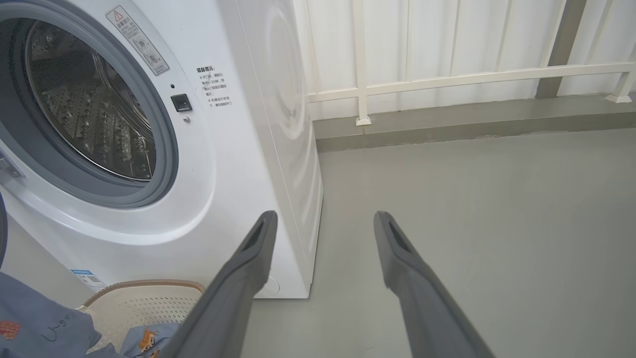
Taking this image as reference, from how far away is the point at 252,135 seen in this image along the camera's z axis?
12.05 inches

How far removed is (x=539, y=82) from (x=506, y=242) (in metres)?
0.891

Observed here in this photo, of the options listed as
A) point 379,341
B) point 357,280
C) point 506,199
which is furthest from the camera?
point 506,199

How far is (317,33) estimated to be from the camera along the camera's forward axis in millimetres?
961

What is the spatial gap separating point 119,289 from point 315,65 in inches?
37.58

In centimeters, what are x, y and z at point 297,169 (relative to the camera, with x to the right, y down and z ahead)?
(-3.9, -1.2, 49.0)

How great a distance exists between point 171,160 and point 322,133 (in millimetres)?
795

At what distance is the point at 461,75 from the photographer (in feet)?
3.224

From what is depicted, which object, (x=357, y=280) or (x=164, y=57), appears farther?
(x=357, y=280)

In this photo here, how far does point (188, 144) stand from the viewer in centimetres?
34.5

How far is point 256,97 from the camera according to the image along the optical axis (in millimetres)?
310

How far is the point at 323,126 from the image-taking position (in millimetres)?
1159

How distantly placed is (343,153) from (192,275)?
28.22 inches

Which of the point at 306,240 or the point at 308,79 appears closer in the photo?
the point at 306,240

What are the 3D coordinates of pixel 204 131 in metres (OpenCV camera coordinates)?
(-0.148, -0.058, 0.324)

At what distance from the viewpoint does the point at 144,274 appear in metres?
0.512

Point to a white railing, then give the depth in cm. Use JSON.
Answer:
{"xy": [447, 79], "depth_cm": 98.9}

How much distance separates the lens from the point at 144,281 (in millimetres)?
481
